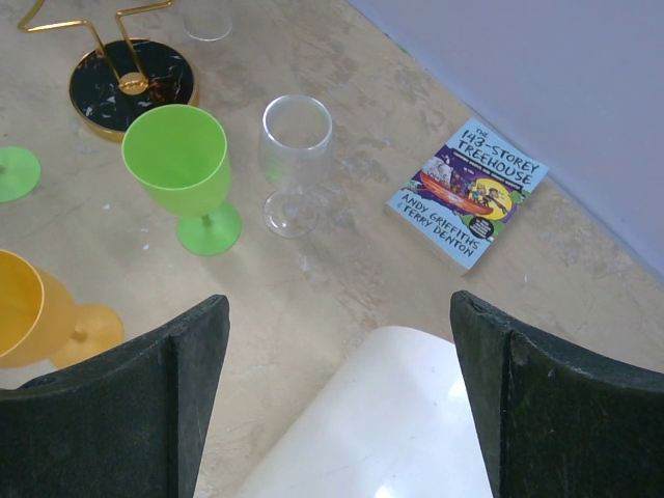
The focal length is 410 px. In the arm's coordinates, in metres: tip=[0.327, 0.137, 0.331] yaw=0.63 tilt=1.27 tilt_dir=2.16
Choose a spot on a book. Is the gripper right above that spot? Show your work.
Book: at (467, 192)
Spot straight below the gripper: (297, 374)
Gap right in the picture ≈ 0.211 m
Gap up in the picture ≈ 0.227 m
Picture right, in the arm's axes = (cos(yaw), sin(yaw)) = (cos(0.63), sin(0.63)) = (0.808, 0.589)
Picture up, in the arm's axes = (-sin(yaw), cos(yaw)) = (-0.589, 0.808)
Move = gap right × picture right + gap up × picture up = 0.211 × (0.808, 0.589) + 0.227 × (-0.589, 0.808) = (0.037, 0.308) m
New position = tip + move = (0.327, 0.137) + (0.037, 0.308) = (0.364, 0.445) m
Distance to move = √(0.037² + 0.308²) = 0.310 m
Lined up (within 0.02 m)? 0.310 ≥ 0.02, so no
